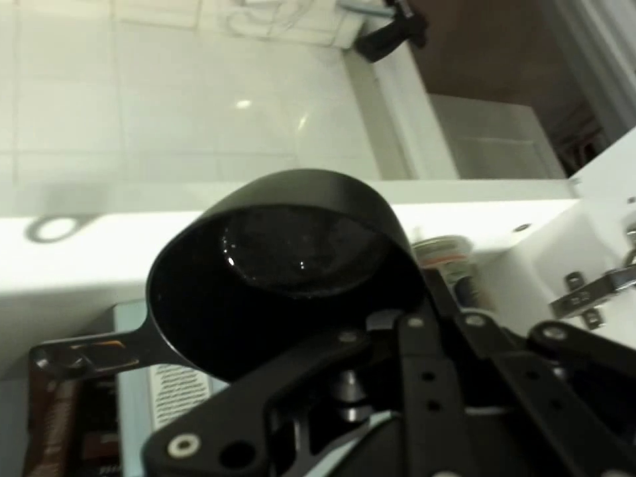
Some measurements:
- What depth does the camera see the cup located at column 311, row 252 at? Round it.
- ~19 cm
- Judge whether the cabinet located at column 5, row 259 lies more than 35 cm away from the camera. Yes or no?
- no
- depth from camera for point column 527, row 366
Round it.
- ~10 cm
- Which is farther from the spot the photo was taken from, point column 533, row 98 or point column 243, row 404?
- point column 533, row 98
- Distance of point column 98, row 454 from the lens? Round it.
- ~38 cm
